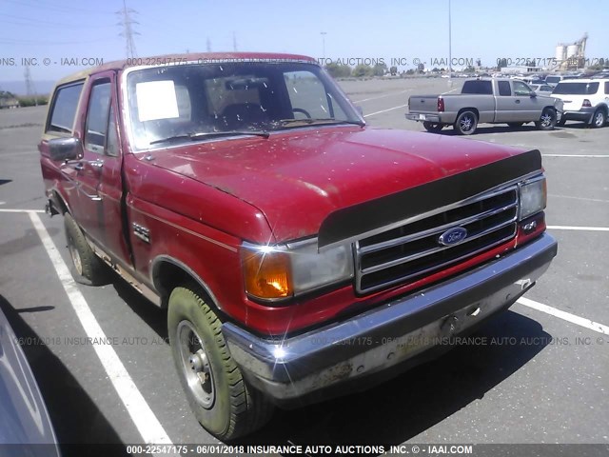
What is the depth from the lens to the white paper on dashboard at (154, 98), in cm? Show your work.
Edges: (136, 102), (176, 98)
Real size parallel to the image plane ~ 27.1 cm
Apparent size = sqrt((176 - 136)**2 + (102 - 98)**2) = 40 px
Focal length ~ 510 px
Depth = focal length * real size / apparent size = 510 * 27.1 / 40 = 345.5 cm
